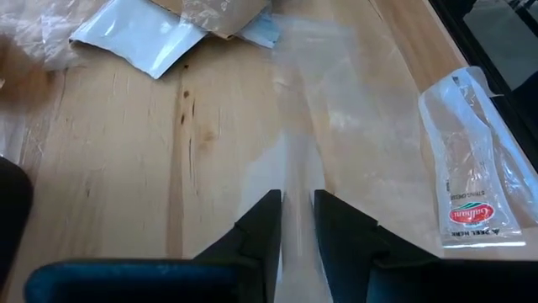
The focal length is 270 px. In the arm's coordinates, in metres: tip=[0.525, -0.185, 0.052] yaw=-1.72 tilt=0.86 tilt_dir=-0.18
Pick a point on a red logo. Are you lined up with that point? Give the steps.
Red logo: at (473, 213)
Spot straight below the gripper: (285, 232)
Error right in the picture ≈ 0.103 m
Error up in the picture ≈ 0.007 m
Picture right, in the arm's axes = (cos(yaw), sin(yaw)) = (cos(-1.72), sin(-1.72)) = (-0.149, -0.989)
Picture up, in the arm's axes = (-sin(yaw), cos(yaw)) = (0.989, -0.149)
Move = error right * picture right + error up * picture up = 0.103 * (-0.149, -0.989) + 0.007 * (0.989, -0.149) = (-0.008, -0.103) m
Goal = tip + move = (0.525, -0.185) + (-0.008, -0.103) = (0.517, -0.288) m
Length of the move = sqrt((-0.008)^2 + (-0.103)^2) = 0.103 m
Lined up (within 0.02 m)? 0.103 >= 0.02, so no
